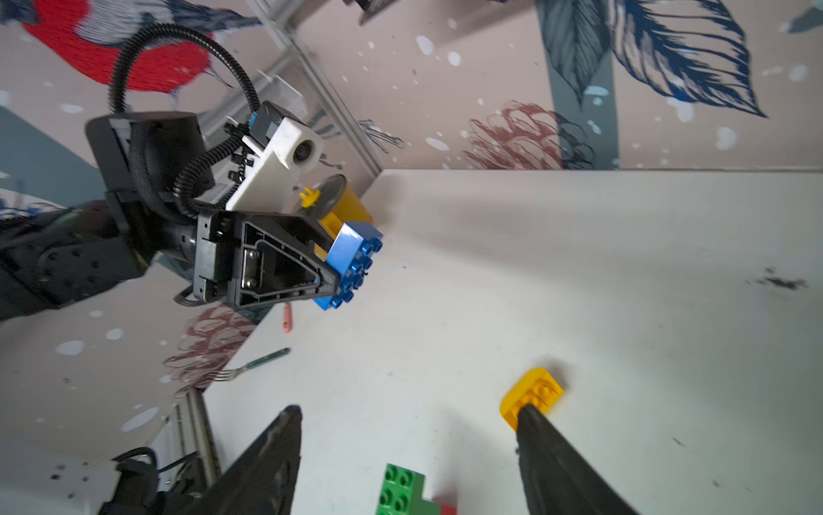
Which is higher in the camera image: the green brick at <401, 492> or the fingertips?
the fingertips

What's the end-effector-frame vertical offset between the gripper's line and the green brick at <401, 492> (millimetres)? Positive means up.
-188

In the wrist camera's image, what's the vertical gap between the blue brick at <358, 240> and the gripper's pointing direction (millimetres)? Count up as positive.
+7

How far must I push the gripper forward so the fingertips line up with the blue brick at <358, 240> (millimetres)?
119

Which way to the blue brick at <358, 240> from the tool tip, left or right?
left

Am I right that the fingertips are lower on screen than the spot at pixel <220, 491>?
no

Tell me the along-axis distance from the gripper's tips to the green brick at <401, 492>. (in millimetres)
72

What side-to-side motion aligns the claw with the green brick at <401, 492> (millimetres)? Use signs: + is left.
+8

